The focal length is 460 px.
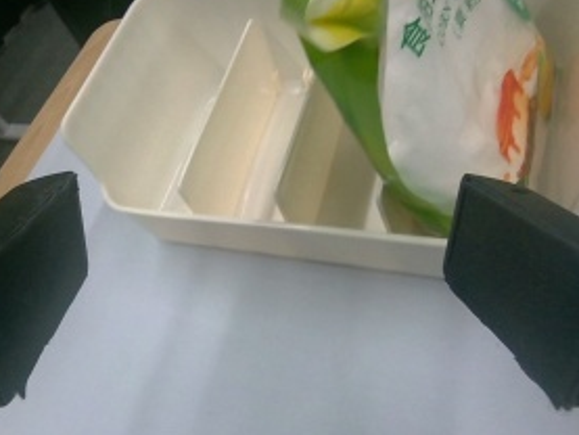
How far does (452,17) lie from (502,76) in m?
0.039

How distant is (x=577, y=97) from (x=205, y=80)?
0.716ft

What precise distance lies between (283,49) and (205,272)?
0.150 meters

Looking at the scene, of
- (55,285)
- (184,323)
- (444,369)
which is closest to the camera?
(55,285)

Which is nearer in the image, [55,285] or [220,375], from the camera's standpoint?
[55,285]

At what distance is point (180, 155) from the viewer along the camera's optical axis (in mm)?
305

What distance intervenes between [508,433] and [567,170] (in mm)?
106

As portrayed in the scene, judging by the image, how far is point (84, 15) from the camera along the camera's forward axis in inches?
48.50

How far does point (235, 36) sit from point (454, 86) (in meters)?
0.174

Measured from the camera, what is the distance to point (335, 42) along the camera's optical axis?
0.467 ft

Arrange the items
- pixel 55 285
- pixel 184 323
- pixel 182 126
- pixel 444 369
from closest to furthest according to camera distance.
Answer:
pixel 55 285
pixel 444 369
pixel 184 323
pixel 182 126

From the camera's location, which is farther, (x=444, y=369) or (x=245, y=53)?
(x=245, y=53)

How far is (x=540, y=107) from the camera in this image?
21.9cm

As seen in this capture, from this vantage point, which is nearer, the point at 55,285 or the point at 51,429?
the point at 55,285

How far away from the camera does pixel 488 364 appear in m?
0.204

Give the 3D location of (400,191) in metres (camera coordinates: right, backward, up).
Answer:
(0.040, -0.172, 0.010)

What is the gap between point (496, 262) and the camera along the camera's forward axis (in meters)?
0.091

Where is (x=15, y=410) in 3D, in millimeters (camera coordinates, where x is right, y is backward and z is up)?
(-162, -249, -114)

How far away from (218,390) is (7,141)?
185.6 cm

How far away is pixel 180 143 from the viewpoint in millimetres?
304

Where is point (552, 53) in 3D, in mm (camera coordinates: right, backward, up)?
(124, -231, 78)

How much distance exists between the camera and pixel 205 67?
313mm

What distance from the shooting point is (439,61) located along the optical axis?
0.517 feet
